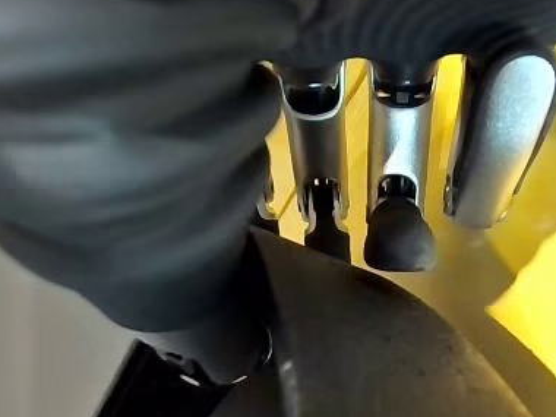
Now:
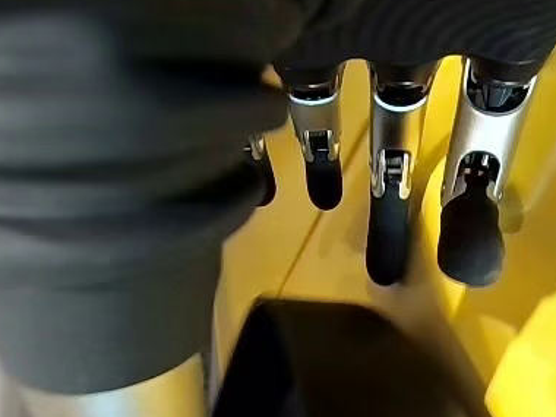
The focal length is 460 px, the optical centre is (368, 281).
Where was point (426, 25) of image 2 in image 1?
on the gripper
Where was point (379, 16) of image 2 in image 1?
on the gripper
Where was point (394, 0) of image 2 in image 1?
on the gripper
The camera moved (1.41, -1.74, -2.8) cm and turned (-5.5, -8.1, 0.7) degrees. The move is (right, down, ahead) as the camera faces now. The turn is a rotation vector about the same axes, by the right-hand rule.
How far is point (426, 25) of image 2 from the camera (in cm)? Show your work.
Match in image 1: it moves with the camera, so can't triangulate
Depth by eye ≈ 7.9 cm
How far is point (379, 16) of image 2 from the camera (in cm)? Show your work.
Match in image 1: it moves with the camera, so can't triangulate
Depth by eye ≈ 7.5 cm
